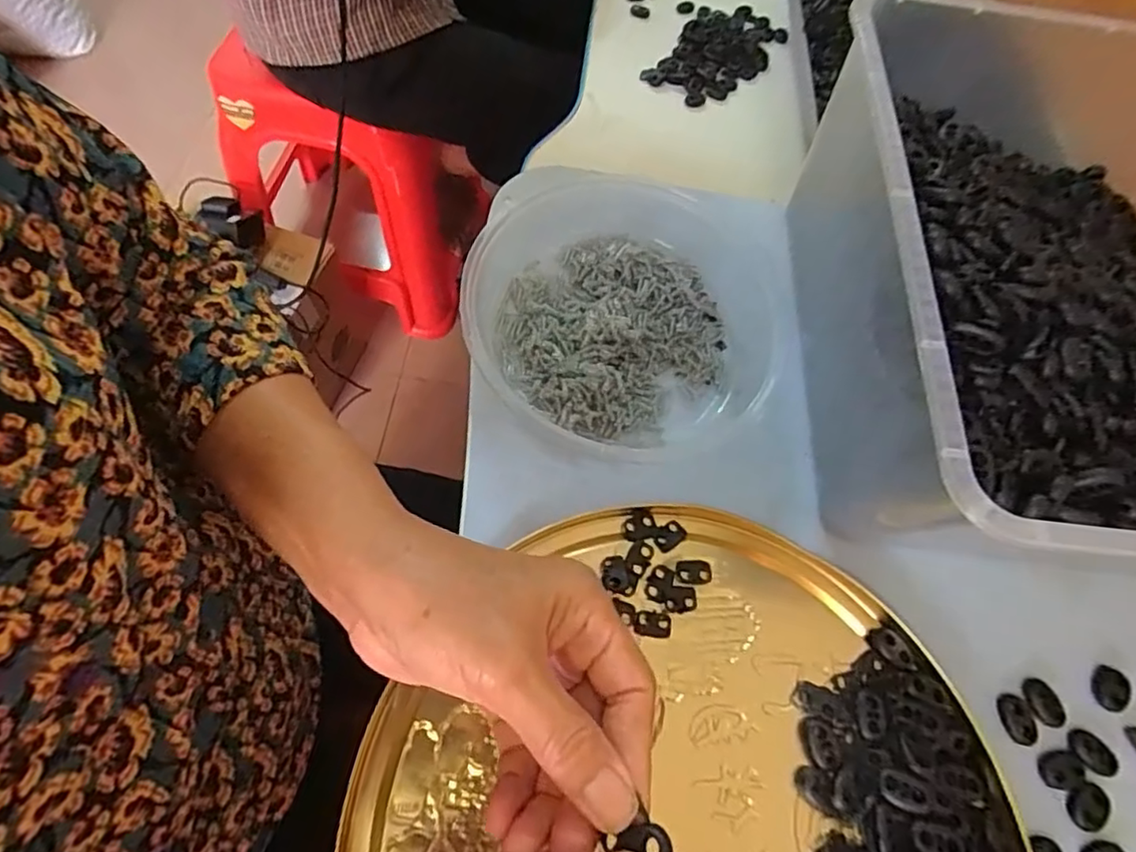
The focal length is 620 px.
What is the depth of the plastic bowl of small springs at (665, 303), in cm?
38.6
